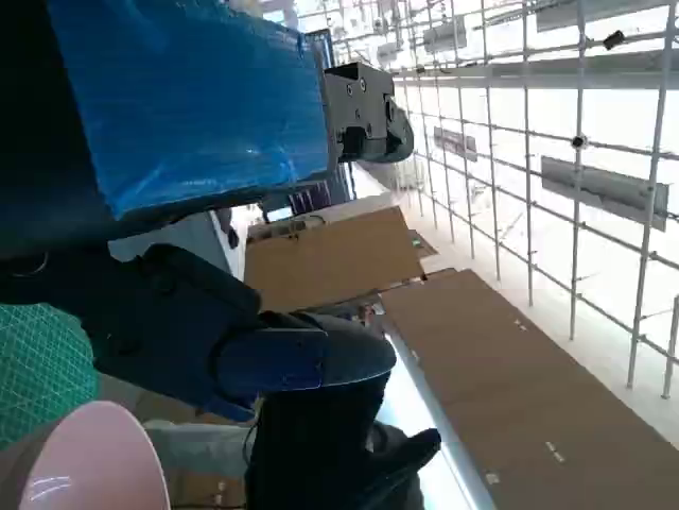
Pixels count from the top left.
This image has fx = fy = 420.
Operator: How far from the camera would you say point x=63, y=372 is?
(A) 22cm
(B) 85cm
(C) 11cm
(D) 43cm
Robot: (D) 43cm
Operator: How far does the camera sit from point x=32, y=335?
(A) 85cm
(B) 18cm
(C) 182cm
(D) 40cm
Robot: (D) 40cm
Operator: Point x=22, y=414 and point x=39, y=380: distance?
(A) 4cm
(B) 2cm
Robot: (A) 4cm
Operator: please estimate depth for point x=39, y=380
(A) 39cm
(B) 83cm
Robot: (A) 39cm
